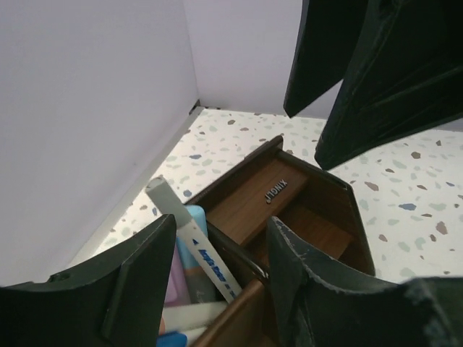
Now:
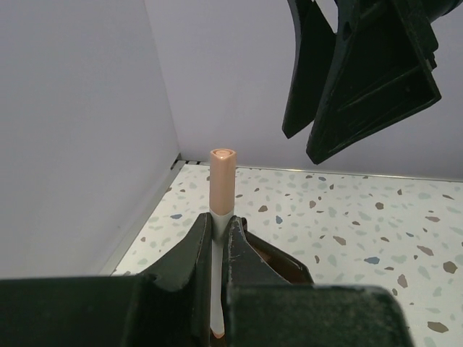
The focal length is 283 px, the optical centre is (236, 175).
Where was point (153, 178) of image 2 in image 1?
[171, 119]
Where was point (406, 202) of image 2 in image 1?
[446, 152]
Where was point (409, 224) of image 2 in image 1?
[449, 174]
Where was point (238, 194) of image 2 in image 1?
[261, 138]
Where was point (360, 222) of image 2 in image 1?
[394, 169]
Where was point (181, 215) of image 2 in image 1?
[200, 156]
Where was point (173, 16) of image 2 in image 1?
out of view
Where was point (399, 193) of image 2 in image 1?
[438, 144]
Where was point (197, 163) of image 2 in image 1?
[218, 108]
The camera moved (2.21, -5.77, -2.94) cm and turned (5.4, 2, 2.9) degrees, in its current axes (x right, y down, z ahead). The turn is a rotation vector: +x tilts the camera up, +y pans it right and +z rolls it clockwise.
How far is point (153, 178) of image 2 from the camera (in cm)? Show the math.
In image 1: (171, 119)
Lens distortion: small
Without the rotation = (171, 119) rotated by (-5.4, -2, -2.9) degrees = (159, 149)
Shift in y = 149 − 178 = -29 px
Pixels from centre = 149 − 175 = -26 px
Depth = (focal length × move down − pixels from centre × move ahead) ÷ shift = (283 × (-5.77) − (-26) × (-2.94)) ÷ (-29) = (-1632.91 − 76.44) ÷ (-29) = -1709.35 ÷ (-29) = 58.9 cm
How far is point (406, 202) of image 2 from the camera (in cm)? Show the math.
In image 1: (446, 152)
Lens distortion: small
Without the rotation = (446, 152) rotated by (-5.4, -2, -2.9) degrees = (429, 169)
Shift in y = 169 − 202 = -33 px
Pixels from centre = 169 − 175 = -6 px
Depth = (focal length × move down − pixels from centre × move ahead) ÷ shift = (283 × (-5.77) − (-6) × (-2.94)) ÷ (-33) = (-1632.91 − 17.64) ÷ (-33) = -1650.55 ÷ (-33) = 50.0 cm
